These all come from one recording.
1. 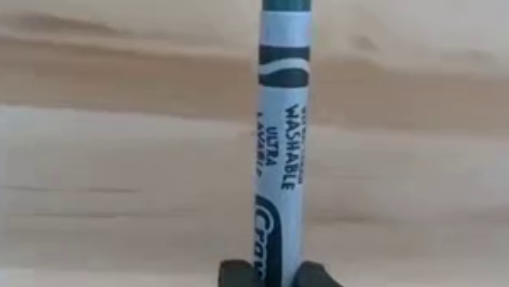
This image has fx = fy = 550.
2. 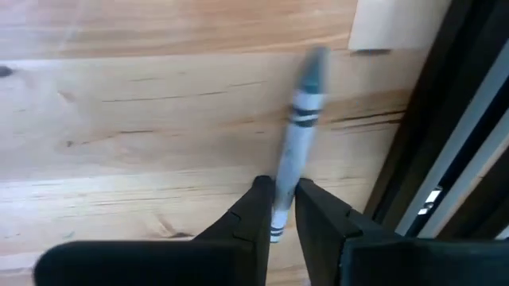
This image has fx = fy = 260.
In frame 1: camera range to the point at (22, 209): 0.143 m
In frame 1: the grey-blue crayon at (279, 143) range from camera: 0.094 m
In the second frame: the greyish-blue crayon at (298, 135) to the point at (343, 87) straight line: 0.021 m
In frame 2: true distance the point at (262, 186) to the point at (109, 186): 0.058 m
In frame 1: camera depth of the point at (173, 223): 0.149 m
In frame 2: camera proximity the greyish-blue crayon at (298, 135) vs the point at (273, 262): the greyish-blue crayon at (298, 135)
